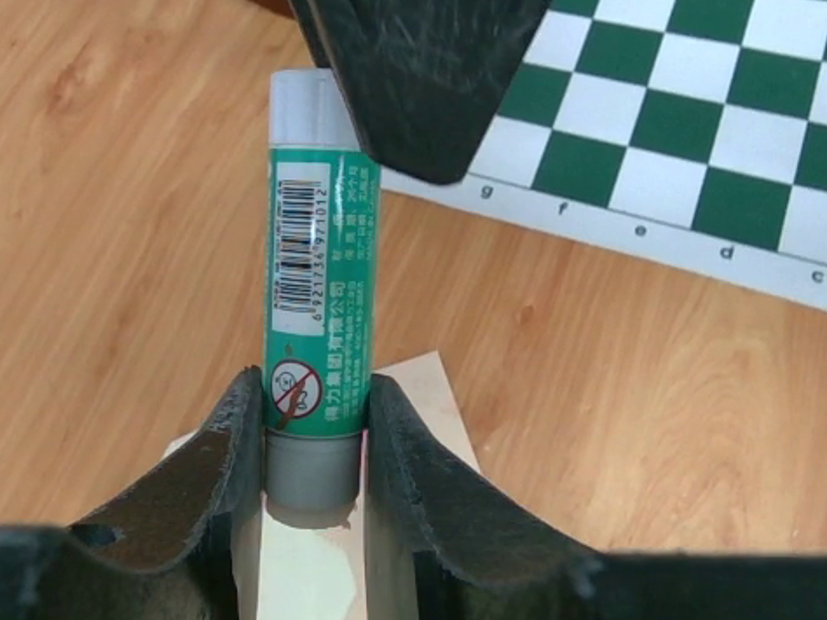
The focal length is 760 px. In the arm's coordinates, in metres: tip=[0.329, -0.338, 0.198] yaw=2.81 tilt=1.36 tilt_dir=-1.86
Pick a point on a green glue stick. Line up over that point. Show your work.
Green glue stick: pixel (325, 173)
Where the gripper would land: (318, 391)
Offset right in the image ≈ 0.010 m
Offset up in the image ≈ 0.020 m
Image right, in the arm's axes = (cos(yaw), sin(yaw)) = (cos(2.81), sin(2.81)) = (-0.946, 0.326)
Image up, in the arm's axes = (-sin(yaw), cos(yaw)) = (-0.326, -0.946)
Move = offset right × image right + offset up × image up = 0.010 × (-0.946, 0.326) + 0.020 × (-0.326, -0.946) = (-0.016, -0.016) m
New position = tip + move = (0.329, -0.338) + (-0.016, -0.016) = (0.313, -0.354) m
Distance to move = √((-0.016)² + (-0.016)²) = 0.023 m
Lined up already (within 0.02 m)? 0.023 ≥ 0.02, so no
